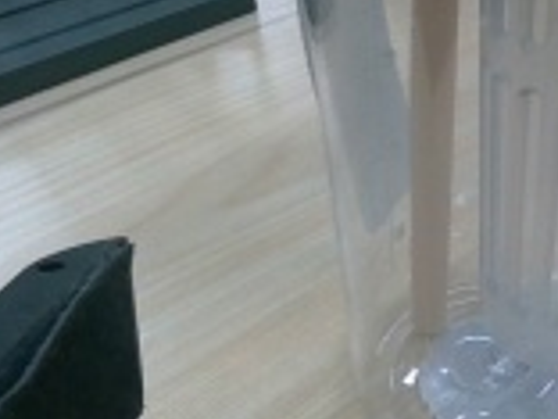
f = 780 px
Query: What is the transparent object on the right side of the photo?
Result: It appears to be a clear container, such as a cup or tumbler.
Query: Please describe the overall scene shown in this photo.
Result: The photo shows a pale surface with a wood-grain pattern, seen at close range and somewhat blurred. A transparent container with a tan, stick-like item inside stands on the right, and a dark, angular piece, probably a gripper finger, enters from the lower left. Part of a dark, ridged object is visible in the upper left corner.
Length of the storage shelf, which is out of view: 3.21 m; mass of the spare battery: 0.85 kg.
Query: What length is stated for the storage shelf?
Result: The stated length of the storage shelf is 3.21 m.
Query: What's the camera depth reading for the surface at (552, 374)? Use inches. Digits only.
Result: 5.7
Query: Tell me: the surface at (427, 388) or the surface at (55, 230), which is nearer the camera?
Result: surface at (427, 388)
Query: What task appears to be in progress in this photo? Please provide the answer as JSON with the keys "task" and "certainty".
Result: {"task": "possibly approaching or handling a clear container that holds a flat, light brown stick", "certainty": "low"}
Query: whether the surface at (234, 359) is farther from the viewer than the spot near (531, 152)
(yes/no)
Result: Yes
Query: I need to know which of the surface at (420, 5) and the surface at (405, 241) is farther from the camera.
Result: surface at (405, 241)
